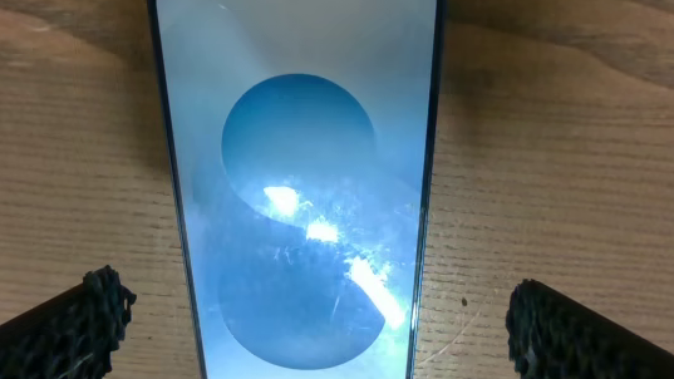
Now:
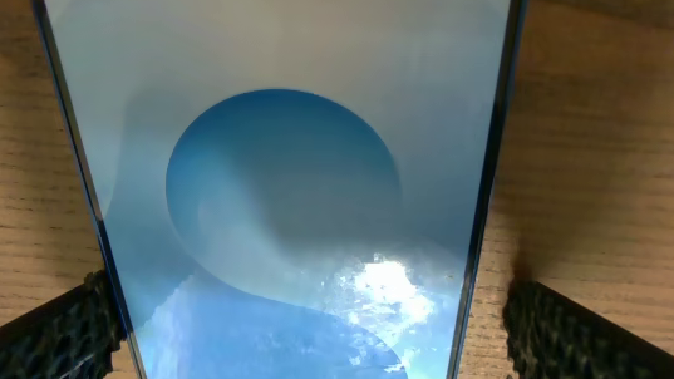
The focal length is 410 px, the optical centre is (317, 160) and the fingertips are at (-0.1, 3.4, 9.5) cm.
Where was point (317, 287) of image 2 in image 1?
[320, 214]
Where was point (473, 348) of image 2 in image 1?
[435, 274]
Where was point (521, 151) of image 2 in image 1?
[456, 119]
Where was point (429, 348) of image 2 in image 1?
[400, 263]
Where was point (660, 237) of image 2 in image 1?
[558, 183]
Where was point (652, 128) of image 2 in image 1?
[540, 104]
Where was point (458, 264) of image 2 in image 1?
[417, 198]
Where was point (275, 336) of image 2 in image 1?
[289, 253]
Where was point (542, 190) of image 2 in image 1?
[473, 147]
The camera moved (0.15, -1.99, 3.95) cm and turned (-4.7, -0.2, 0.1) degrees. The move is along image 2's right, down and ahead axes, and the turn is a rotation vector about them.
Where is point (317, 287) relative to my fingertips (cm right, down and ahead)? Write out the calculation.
Match in image 1: (320, 214)
Lens distortion: small
Corrected for the turn = (320, 214) rotated by (4.7, 0.2, -0.1) degrees = (321, 180)
Disparity in y = 180 - 287 = -107 px
Pixels from centre = 180 - 160 = 20 px
Depth = (focal length · move down - pixels from centre · move ahead) / disparity = (410 · (-1.99) - 20 · 3.95) / (-107) = (-815.9 - 79) / (-107) = -894.9 / (-107) = 8.4 cm
Right of the camera = (x - centre x) · depth / focal length = (317 - 317) · 8.4 / 410 = 0.0 cm
Down from the camera = (y - centre y) · depth / focal length = (287 - 160) · 8.4 / 410 = 2.6 cm
Offset = (right, down, depth) - fingertips = (0.0, 2.6, 8.4) - (-0.1, 3.4, 9.5) = (0.1, -0.8, -1.1) cm
Between the fingers? maybe
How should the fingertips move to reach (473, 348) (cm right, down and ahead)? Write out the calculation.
Match in image 1: (435, 274)
Lens distortion: small
Corrected for the turn = (435, 274) rotated by (4.7, 0.2, -0.1) degrees = (434, 238)
Disparity in y = 238 - 348 = -110 px
Pixels from centre = 238 - 160 = 78 px
Depth = (focal length · move down - pixels from centre · move ahead) / disparity = (410 · (-1.99) - 78 · 3.95) / (-110) = (-815.9 - 308.1) / (-110) = -1124 / (-110) = 10.2 cm
Right of the camera = (x - centre x) · depth / focal length = (473 - 317) · 10.2 / 410 = 3.9 cm
Down from the camera = (y - centre y) · depth / focal length = (348 - 160) · 10.2 / 410 = 4.7 cm
Offset = (right, down, depth) - fingertips = (3.9, 4.7, 10.2) - (-0.1, 3.4, 9.5) = (4.0, 1.3, 0.7) cm
Between the fingers? maybe
